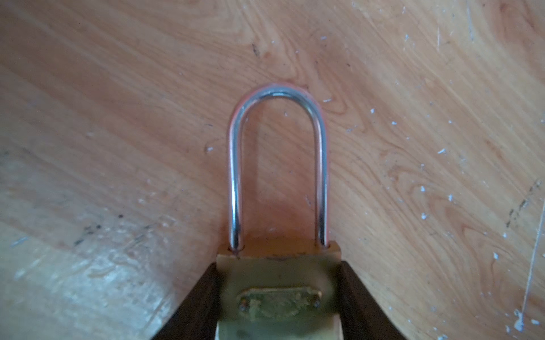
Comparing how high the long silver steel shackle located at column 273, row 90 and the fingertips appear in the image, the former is higher.
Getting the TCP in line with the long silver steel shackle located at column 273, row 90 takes 0.1 centimeters to the left and 7.4 centimeters up.
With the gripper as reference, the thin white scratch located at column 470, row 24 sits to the right.
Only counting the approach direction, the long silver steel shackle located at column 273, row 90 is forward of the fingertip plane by 5.4 centimeters.
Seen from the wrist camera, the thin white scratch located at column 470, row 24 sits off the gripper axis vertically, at 11.3 centimeters up.
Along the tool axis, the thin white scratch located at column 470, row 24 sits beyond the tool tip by 12.4 centimeters.
